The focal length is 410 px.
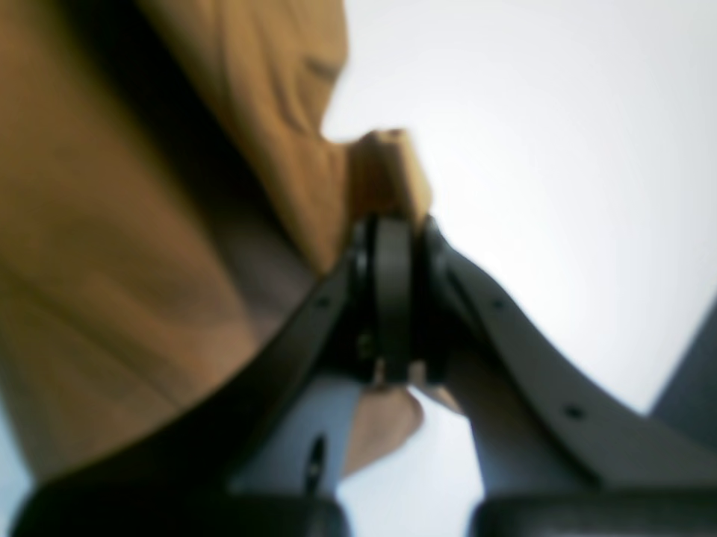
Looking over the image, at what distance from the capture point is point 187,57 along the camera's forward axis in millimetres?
129

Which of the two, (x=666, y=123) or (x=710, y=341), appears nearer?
(x=666, y=123)

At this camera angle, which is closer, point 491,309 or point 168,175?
point 491,309

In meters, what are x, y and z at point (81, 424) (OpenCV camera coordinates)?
(-0.087, 0.050, 0.140)

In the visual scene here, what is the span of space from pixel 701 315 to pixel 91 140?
0.68 metres

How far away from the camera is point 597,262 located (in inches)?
13.31

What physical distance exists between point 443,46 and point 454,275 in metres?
0.17

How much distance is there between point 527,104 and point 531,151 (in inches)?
1.15

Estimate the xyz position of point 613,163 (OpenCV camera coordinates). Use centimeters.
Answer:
(21.2, -8.7, 31.6)

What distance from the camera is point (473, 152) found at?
235mm

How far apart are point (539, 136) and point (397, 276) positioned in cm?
21.9

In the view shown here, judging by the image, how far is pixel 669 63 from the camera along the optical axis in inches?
12.87

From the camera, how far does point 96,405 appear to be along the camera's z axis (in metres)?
0.14

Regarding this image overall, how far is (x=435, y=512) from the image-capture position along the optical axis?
0.971ft

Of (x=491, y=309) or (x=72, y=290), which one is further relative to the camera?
(x=72, y=290)

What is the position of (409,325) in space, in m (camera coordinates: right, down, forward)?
(0.013, 0.014, 0.099)

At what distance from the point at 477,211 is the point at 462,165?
3.1 centimetres

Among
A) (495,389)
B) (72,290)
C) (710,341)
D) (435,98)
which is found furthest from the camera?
(710,341)

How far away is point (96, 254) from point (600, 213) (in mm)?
341

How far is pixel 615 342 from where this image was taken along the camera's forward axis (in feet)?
1.28

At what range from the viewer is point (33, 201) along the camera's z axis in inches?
5.04

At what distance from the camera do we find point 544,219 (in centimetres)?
28.4

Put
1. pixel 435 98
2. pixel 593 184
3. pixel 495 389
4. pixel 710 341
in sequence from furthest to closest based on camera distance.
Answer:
pixel 710 341, pixel 593 184, pixel 435 98, pixel 495 389
